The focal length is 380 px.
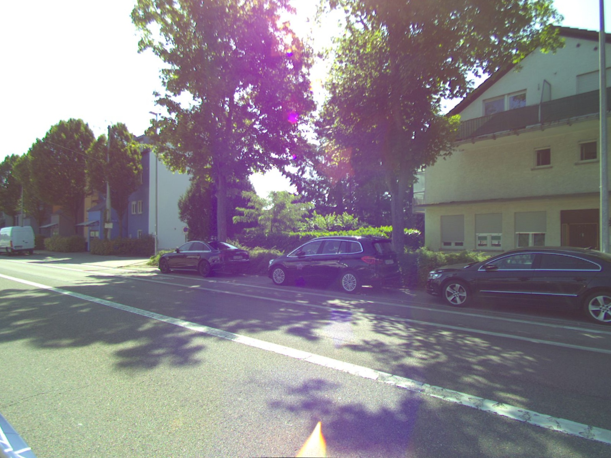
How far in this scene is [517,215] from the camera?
1761cm

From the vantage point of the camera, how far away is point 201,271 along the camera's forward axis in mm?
15246

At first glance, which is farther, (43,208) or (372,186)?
(43,208)

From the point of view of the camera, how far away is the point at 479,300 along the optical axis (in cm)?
871

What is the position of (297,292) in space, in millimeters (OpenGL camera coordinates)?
(-237, -1808, -11112)

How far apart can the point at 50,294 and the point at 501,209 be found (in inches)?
707

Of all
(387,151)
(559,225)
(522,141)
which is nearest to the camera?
(387,151)

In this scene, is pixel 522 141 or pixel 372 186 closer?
pixel 522 141

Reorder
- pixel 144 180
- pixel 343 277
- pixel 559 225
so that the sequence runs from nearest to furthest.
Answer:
1. pixel 343 277
2. pixel 559 225
3. pixel 144 180

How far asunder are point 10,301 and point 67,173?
33.3 meters

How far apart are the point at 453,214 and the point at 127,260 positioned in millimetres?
22027

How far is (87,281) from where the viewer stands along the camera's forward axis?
42.2ft

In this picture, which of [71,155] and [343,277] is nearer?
[343,277]

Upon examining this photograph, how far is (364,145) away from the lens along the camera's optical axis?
41.3 ft

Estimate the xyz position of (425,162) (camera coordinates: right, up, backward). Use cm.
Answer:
(398, 213, -1277)

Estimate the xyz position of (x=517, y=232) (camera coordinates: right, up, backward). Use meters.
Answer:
(9.62, -0.16, -17.61)

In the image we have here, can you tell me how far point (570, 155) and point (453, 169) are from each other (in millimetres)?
5009

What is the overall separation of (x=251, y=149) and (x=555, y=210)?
46.7 feet

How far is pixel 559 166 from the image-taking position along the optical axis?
16.4 metres

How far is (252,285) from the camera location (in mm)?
12978

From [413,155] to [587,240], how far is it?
8919 mm

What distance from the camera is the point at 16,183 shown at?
5146 centimetres

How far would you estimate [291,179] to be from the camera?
36305mm
